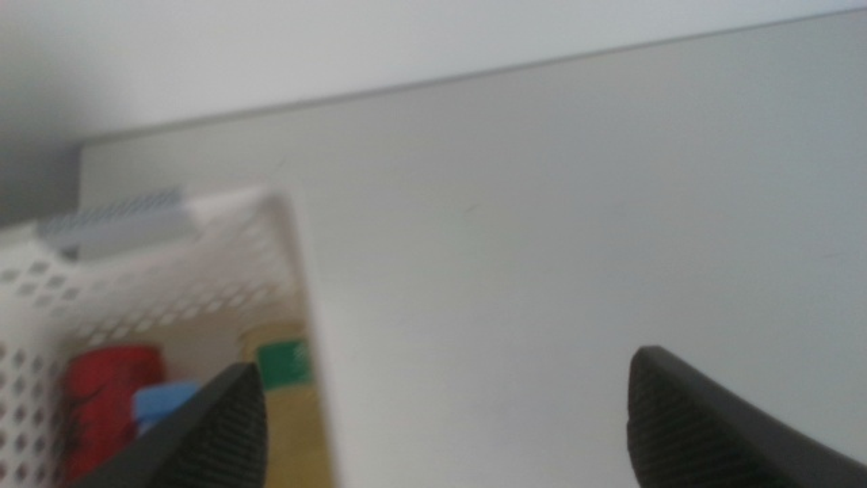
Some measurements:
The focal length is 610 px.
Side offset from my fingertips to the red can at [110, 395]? 20.0 centimetres to the left or so.
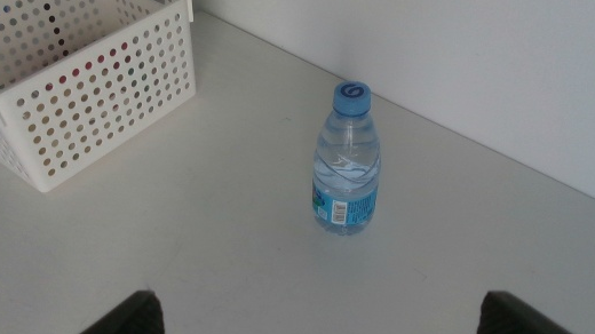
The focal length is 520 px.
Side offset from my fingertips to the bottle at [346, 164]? 3.9 centimetres to the right or so.
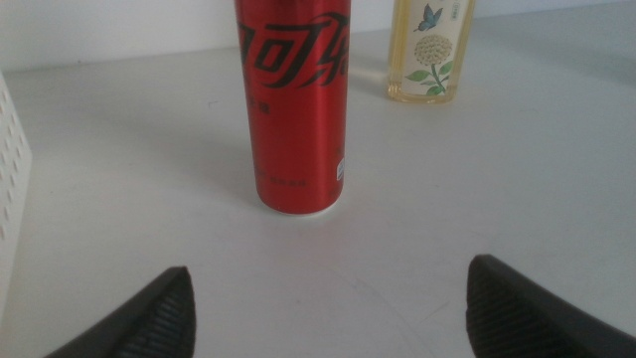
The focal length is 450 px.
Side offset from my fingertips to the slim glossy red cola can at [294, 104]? 1.6 centimetres to the left or so.
